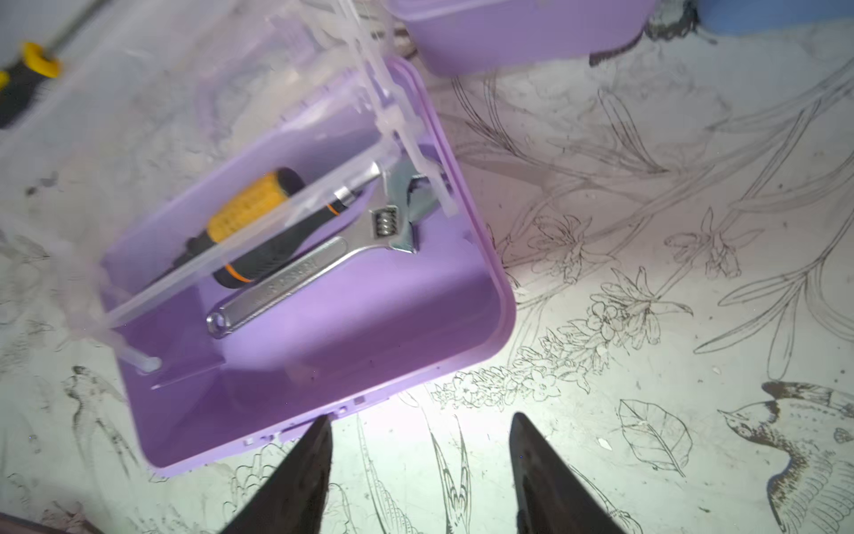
- What horizontal-and-vertical displacement aligns the gripper with the lilac toolbox at column 469, row 36 in m? Digits only. Use signs: + is right and down.
= (0.027, -0.119)
- how much further does the gripper need to advance to be level with the lilac toolbox at column 469, row 36
(in m) Digits only.
= 0.148
